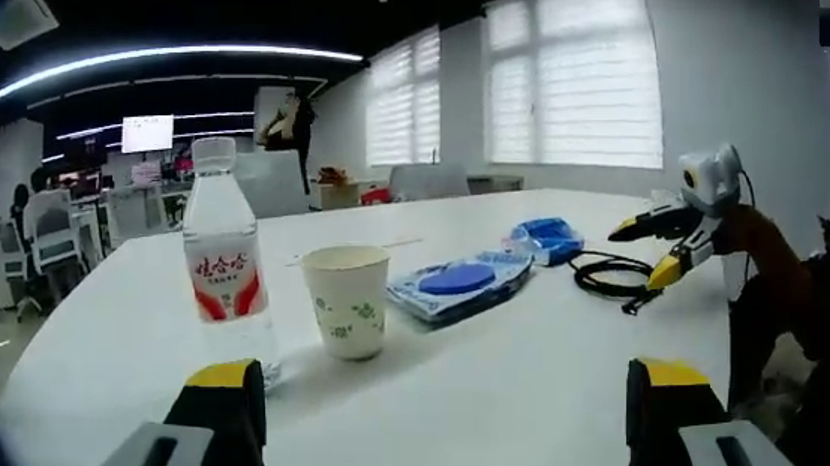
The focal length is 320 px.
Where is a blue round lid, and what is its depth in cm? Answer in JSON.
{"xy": [463, 277], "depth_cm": 38.1}
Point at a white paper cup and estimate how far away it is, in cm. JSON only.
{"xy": [346, 277], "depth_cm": 21.0}
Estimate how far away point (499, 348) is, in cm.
25.2
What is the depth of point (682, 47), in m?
1.591
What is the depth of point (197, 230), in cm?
13.9
